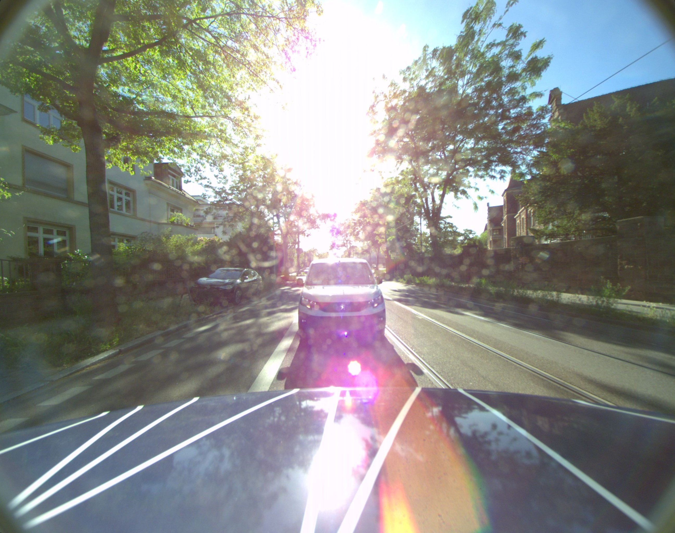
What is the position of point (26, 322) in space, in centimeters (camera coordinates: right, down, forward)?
(-851, 144, 646)

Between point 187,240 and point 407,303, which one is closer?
point 407,303

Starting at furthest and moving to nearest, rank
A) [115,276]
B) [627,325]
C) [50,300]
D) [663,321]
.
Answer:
1. [115,276]
2. [50,300]
3. [627,325]
4. [663,321]

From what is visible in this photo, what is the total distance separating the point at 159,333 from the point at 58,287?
4.42 meters

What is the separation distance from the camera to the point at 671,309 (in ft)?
23.2

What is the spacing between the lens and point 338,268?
586 centimetres

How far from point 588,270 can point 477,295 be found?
13.1ft

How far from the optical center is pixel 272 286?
55.7 feet

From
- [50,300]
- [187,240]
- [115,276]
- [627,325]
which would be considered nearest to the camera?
[627,325]

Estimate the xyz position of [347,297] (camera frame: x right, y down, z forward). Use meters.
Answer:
(0.16, 0.55, 4.66)

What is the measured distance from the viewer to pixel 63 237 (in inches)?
514

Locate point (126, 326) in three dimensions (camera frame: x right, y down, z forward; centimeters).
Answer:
(-511, 137, 571)

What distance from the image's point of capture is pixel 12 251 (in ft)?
32.8

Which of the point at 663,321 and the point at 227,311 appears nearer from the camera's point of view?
the point at 663,321

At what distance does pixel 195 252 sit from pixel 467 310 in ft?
61.5

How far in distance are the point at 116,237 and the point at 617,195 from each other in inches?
1094

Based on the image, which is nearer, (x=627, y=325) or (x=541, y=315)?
(x=627, y=325)

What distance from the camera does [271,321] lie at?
24.8ft

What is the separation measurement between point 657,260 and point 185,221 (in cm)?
2646

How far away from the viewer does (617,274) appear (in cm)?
850

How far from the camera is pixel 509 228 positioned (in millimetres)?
55328

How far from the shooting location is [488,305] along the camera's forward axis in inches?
378

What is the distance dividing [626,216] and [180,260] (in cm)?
2406
